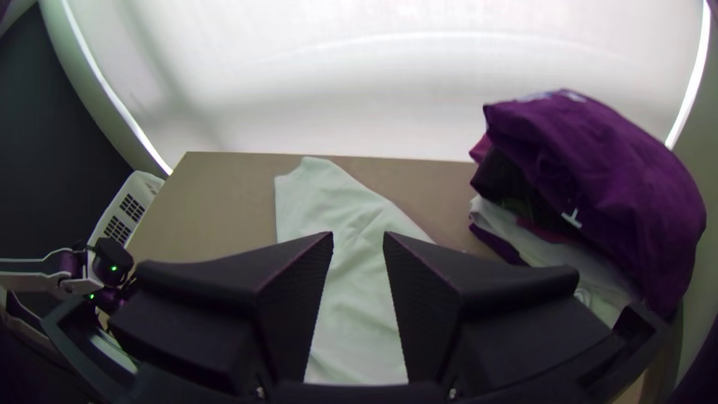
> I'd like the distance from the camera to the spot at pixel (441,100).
18.2 in.
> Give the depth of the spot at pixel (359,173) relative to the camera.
19.3 in.
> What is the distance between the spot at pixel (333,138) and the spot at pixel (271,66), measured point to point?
8.9 in.
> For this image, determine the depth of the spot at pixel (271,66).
19.2 in.
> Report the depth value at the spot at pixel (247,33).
17.0 in.
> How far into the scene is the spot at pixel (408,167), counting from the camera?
18.6 in.
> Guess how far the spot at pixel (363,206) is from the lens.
17.2 in.
